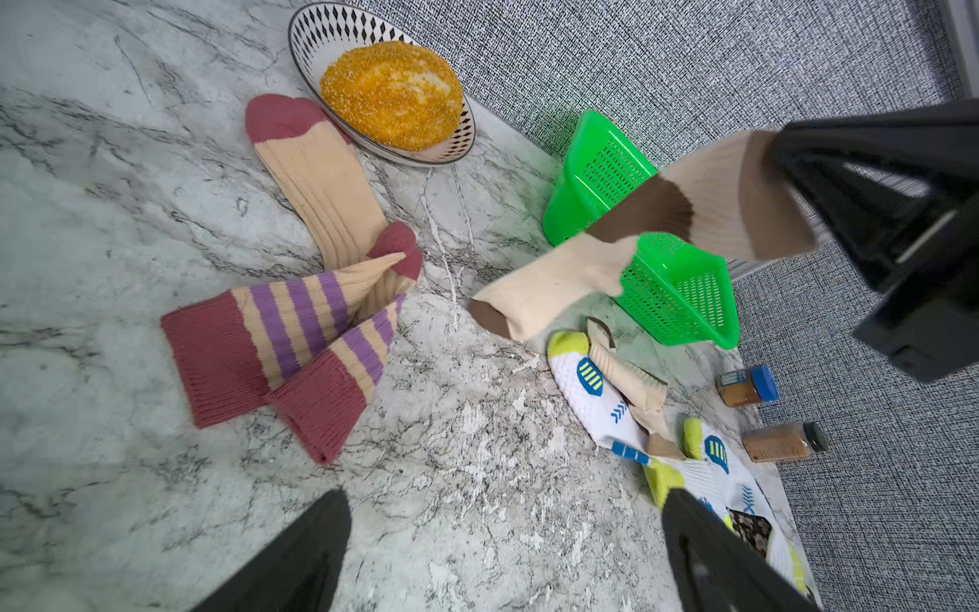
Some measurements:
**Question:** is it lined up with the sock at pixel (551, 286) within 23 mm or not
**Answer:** No.

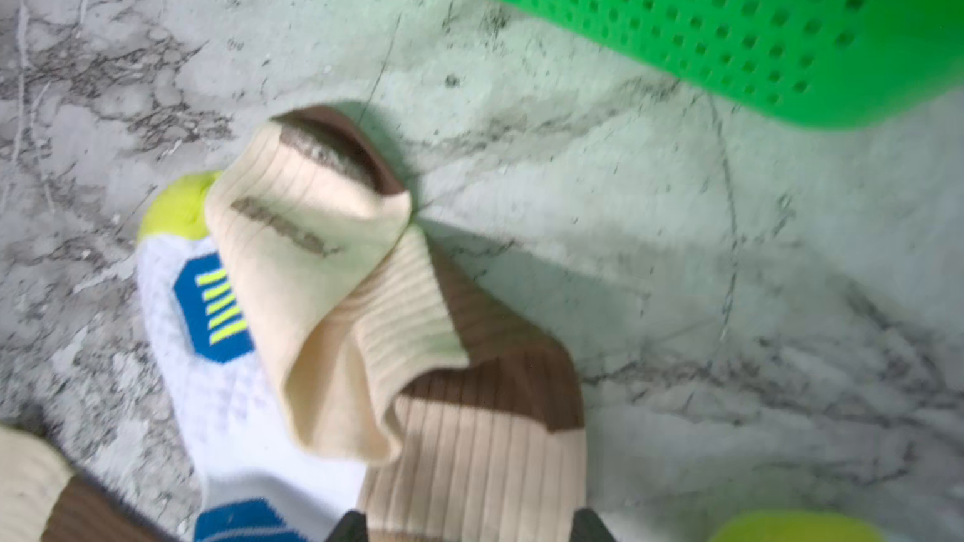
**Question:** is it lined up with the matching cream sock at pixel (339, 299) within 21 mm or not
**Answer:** No.

